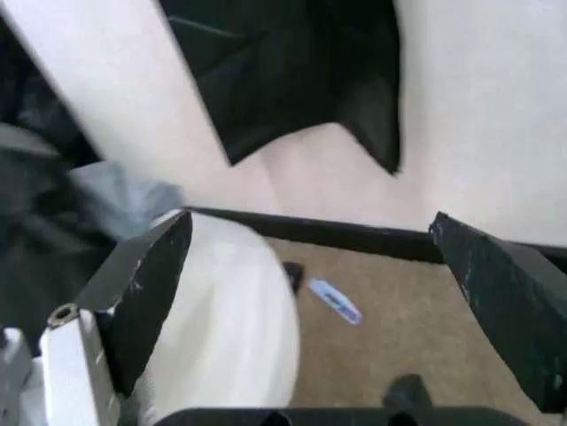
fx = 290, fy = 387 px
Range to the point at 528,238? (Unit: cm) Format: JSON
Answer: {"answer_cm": 38.1}
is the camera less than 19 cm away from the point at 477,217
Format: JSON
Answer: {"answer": false}
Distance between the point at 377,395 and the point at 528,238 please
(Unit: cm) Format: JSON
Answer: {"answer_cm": 26.4}
